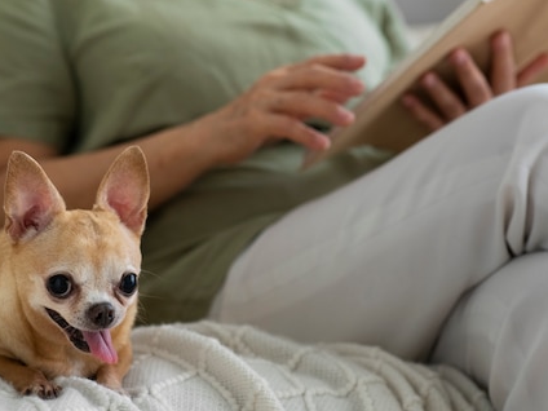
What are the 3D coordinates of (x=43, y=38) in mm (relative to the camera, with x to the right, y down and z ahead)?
(-290, -210, 1236)

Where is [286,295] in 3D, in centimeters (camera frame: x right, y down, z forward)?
(1, 9, 102)

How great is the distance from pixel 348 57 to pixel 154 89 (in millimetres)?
280

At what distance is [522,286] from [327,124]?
46cm

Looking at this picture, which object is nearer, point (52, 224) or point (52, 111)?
point (52, 224)

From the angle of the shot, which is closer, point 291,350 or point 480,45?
point 291,350

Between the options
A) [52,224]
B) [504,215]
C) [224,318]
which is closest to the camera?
[52,224]

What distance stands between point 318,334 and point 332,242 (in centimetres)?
10

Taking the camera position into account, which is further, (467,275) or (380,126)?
(380,126)

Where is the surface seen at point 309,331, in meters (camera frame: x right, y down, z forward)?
(0.04, 0.13, 1.02)

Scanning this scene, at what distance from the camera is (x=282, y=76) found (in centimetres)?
106

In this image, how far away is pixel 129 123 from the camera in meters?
1.21

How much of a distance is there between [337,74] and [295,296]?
236mm

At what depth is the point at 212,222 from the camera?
118 centimetres

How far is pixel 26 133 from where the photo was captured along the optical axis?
1.19 meters

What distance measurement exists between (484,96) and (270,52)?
0.98 feet

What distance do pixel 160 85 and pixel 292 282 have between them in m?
0.34

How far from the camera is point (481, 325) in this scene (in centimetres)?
92

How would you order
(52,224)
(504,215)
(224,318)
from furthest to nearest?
(224,318) → (504,215) → (52,224)

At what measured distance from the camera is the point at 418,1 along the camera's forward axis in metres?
1.75

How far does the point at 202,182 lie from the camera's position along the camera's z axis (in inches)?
47.1

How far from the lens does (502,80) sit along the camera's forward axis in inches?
44.2

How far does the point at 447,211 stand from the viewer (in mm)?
927
